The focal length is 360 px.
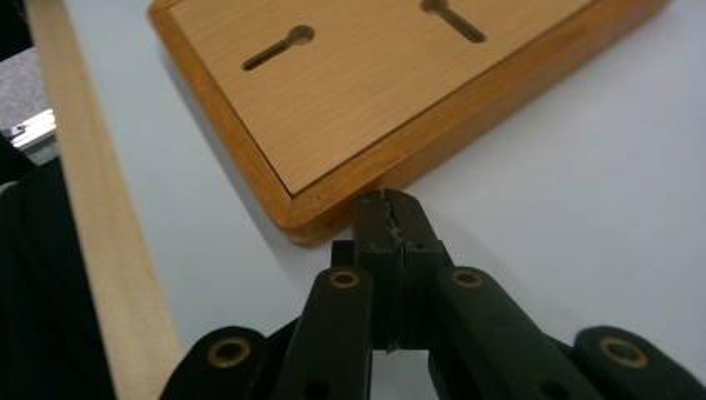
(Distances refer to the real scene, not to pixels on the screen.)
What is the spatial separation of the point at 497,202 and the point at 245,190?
0.085 m

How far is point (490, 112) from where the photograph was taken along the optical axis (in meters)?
0.121

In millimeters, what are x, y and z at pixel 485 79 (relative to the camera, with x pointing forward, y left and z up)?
(121, -44, 40)

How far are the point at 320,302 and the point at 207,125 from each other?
0.107m

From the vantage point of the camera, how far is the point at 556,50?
12.2cm

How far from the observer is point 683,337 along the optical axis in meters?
0.096

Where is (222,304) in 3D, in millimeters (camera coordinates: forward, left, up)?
(113, 41, -33)

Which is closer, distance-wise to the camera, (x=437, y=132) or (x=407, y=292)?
(x=407, y=292)

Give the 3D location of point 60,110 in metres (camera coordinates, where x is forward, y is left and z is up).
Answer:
(0.156, 0.127, 0.039)

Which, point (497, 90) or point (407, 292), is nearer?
point (407, 292)

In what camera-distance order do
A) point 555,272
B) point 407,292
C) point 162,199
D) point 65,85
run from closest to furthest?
point 407,292, point 555,272, point 162,199, point 65,85

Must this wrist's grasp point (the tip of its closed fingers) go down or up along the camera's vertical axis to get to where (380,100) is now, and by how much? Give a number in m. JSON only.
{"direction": "up", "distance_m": 0.040}

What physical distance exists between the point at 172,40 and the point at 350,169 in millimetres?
99

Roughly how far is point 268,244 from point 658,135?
0.439 feet

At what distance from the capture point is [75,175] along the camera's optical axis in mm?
142

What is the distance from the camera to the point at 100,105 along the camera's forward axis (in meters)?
0.153

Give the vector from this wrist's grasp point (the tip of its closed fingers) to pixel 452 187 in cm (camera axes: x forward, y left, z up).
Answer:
(0.8, -2.4, 1.1)

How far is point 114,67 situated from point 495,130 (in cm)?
16.5

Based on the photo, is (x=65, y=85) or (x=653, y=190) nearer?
(x=653, y=190)

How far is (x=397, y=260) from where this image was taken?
74 millimetres

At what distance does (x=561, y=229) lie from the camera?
0.111m

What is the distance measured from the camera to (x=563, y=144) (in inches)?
4.81

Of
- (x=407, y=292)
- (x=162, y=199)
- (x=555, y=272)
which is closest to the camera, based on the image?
(x=407, y=292)

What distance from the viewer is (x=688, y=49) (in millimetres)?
131

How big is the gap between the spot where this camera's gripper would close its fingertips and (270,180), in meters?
0.037

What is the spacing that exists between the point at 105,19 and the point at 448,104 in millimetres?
171

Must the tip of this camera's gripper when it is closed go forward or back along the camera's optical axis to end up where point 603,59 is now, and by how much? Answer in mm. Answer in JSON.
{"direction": "forward", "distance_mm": 22}
